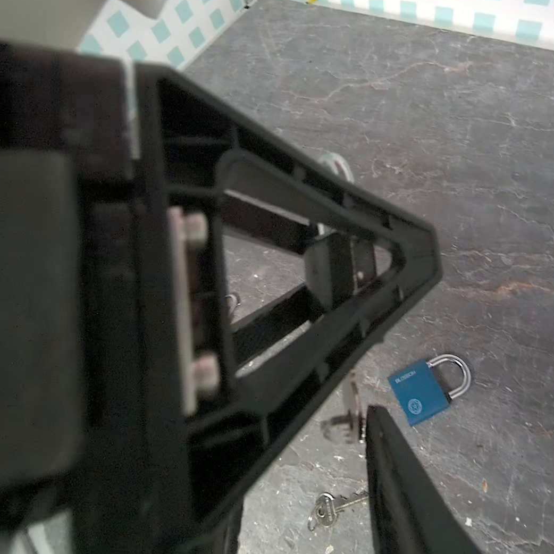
How far from the camera would you say the blue padlock is in millimetres? Reply in plain English.
The distance between the lens and the blue padlock is 285 millimeters.
How long is the blue padlock in millimetres? Reply in plain English.
The length of the blue padlock is about 63 millimeters.
Give the depth of the small metal key located at x=327, y=510 relative to the camera. I need it in millimetres. Reply in plain English.
Along the camera's viewing axis, the small metal key located at x=327, y=510 is 273 millimeters out.
Distance from the small metal key located at x=327, y=510 to the blue padlock located at x=419, y=393 in millimetres? Reply in plain English.
The segment joining the blue padlock located at x=419, y=393 and the small metal key located at x=327, y=510 has a length of 109 millimeters.
